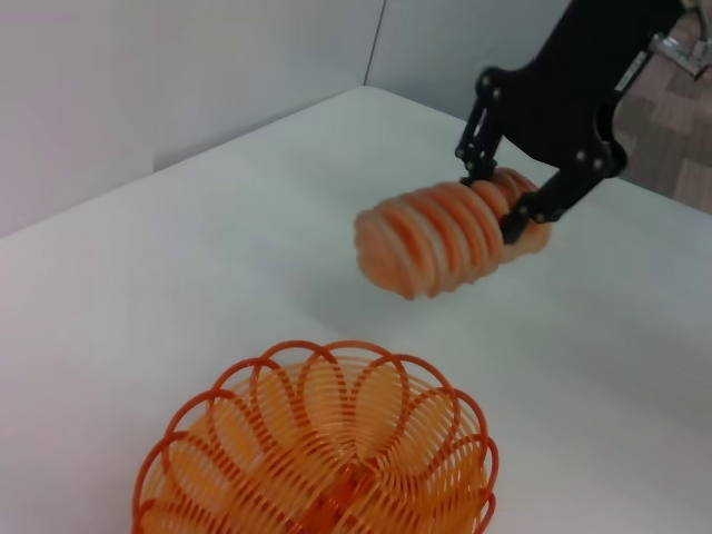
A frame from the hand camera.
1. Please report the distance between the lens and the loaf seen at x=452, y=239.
Around 347 mm.
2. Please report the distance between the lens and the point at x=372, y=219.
Around 351 mm.
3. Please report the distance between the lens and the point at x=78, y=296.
Around 394 mm.
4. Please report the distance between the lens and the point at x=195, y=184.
Around 532 mm.
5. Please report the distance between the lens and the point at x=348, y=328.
Around 423 mm.
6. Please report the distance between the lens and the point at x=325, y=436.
Around 324 mm.
